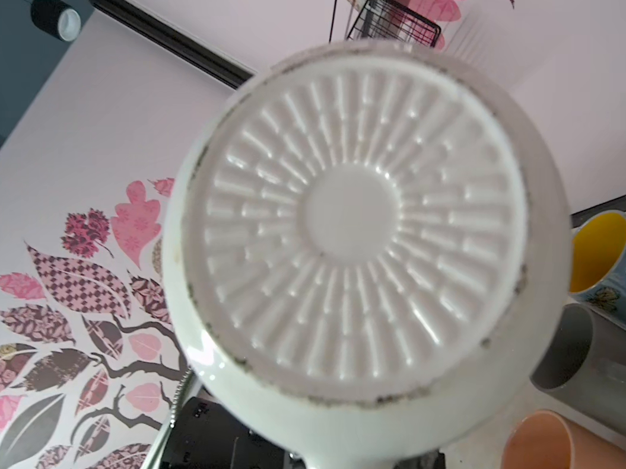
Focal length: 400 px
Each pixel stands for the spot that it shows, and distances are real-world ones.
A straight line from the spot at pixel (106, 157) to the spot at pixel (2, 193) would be 18 cm long.
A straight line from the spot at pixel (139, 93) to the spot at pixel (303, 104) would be 84 cm long.
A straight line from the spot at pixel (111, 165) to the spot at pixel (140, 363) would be 35 cm long.
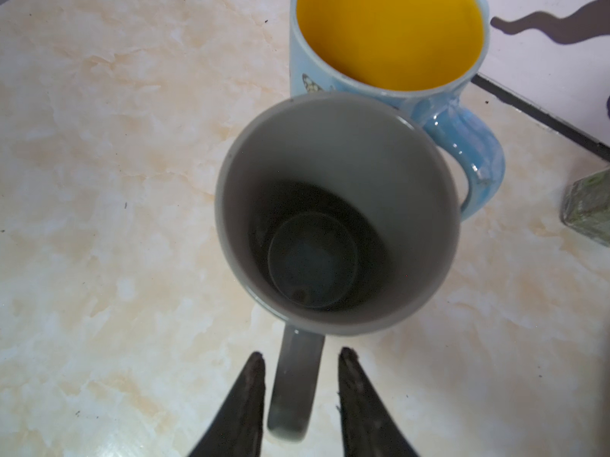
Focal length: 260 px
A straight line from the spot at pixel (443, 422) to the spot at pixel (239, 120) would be 26 cm long.
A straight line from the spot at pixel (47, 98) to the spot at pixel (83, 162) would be 8 cm long.
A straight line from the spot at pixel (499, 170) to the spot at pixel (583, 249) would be 17 cm long.
